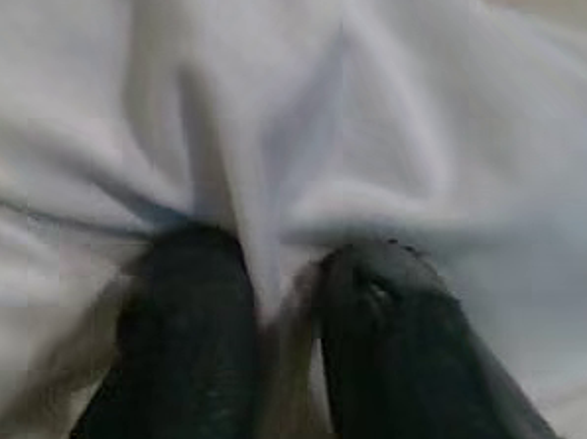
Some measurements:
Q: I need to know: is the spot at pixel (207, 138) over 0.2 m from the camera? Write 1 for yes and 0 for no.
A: 0
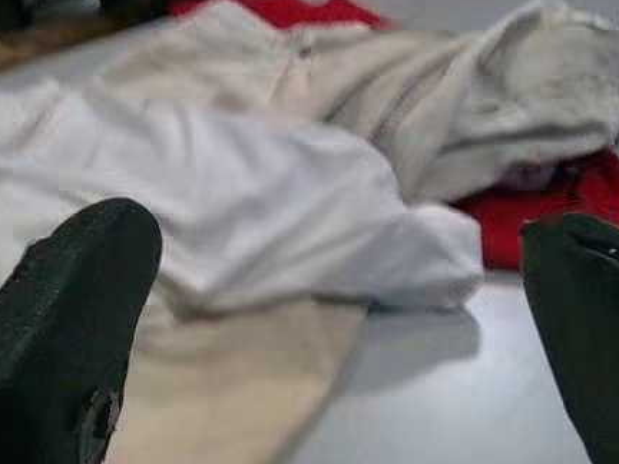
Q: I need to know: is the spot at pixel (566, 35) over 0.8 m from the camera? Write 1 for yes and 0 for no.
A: 0
